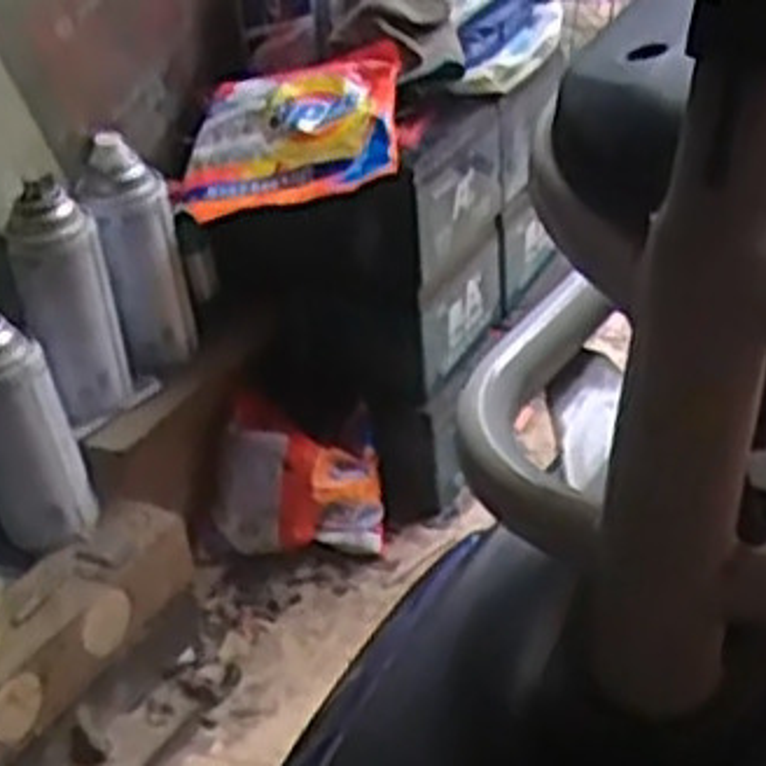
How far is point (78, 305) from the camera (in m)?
0.890
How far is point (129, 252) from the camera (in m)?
0.953
